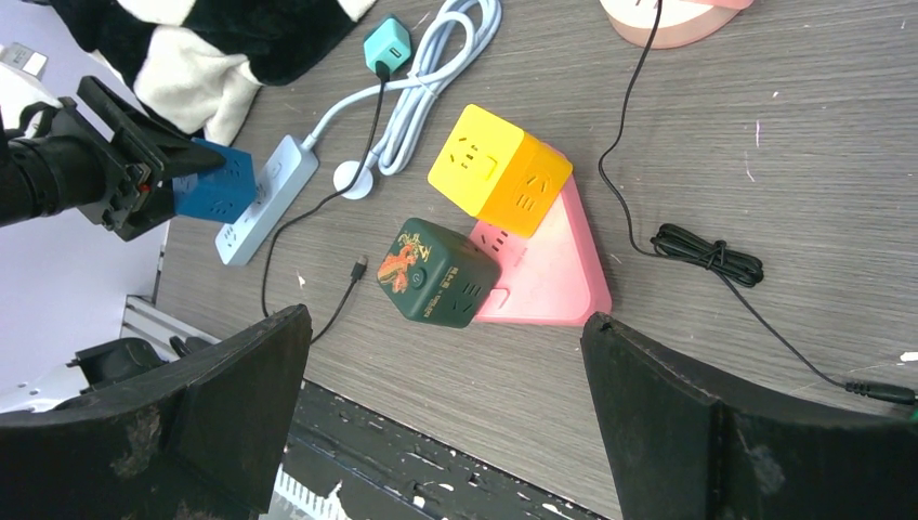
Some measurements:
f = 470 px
<question>Would sliding the yellow cube adapter a little leftward in the image bring it nearer to the blue plug-in socket block at pixel (214,194)?
Options: no | yes</question>
<answer>yes</answer>
<question>If I want to set a napkin beside the yellow cube adapter on the side away from the blue plug-in socket block at pixel (214,194), which side of the yellow cube adapter is that in the image, left or right?
Options: right | left</question>
<answer>right</answer>
<question>From the point of view of a person staring straight into this camera, is the white power strip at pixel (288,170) toward their right or left?
Options: right | left</question>
<answer>right</answer>
<question>Which way, left or right, is the wrong direction to pan the camera to centre the white power strip?
Options: right | left</question>
<answer>right</answer>
